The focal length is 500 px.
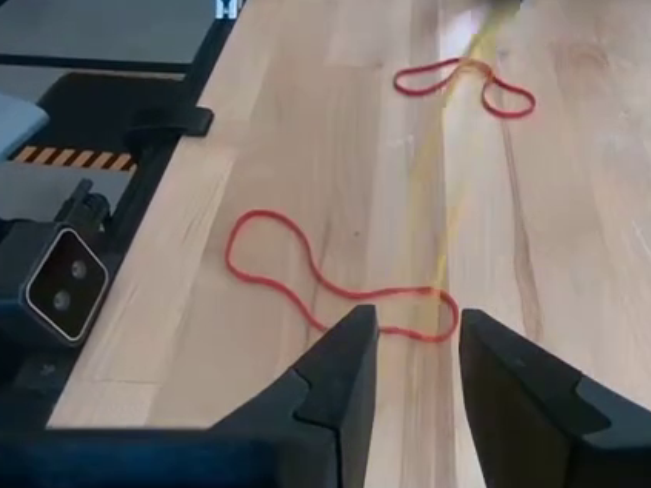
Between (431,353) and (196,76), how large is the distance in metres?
0.292

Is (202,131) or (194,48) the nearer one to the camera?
(202,131)

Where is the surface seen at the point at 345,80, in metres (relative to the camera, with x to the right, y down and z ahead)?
(0.017, -0.128, 0.392)

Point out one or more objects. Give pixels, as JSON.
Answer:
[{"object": "blurred yellow band", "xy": [453, 160]}, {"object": "red bands", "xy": [353, 294]}]

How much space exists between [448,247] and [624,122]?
7.16 inches

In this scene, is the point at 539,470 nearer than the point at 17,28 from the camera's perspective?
Yes

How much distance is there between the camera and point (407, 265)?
27.7 centimetres

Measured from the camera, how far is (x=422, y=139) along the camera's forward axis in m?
0.343

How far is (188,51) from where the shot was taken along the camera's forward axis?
200.4 cm

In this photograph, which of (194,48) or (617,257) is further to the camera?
(194,48)

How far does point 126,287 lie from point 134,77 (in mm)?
1837

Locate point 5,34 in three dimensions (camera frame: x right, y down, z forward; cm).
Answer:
(-130.2, -85.8, 216.5)

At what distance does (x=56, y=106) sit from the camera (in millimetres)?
1816

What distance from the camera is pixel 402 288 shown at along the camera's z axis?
0.267 metres

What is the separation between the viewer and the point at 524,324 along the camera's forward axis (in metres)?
0.248

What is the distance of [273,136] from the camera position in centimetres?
35.5

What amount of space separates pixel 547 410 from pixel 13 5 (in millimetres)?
2881

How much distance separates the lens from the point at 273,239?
0.296 m
